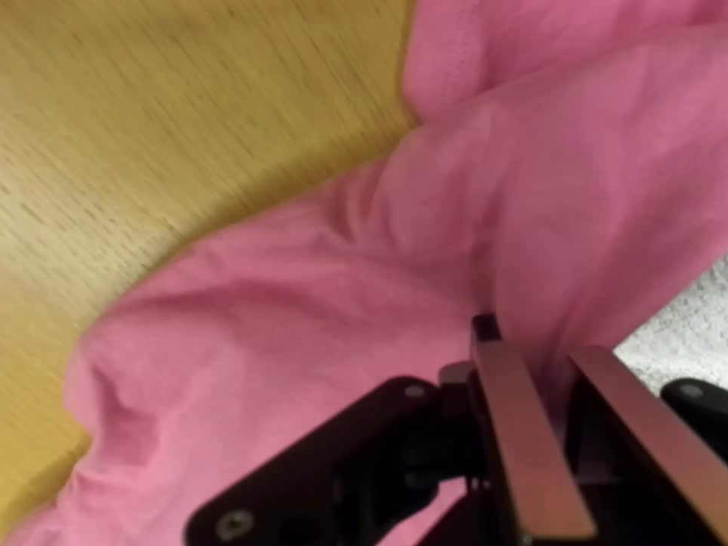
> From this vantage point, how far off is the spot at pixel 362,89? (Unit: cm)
It's roughly 18.3 cm from the lens.
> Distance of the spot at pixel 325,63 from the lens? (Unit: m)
Maybe 0.180 m.
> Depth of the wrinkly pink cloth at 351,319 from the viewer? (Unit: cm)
Its depth is about 18.4 cm.
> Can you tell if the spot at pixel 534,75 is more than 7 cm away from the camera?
Yes
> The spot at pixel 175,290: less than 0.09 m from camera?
No
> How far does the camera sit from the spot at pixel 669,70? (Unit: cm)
Approximately 13.8 cm.
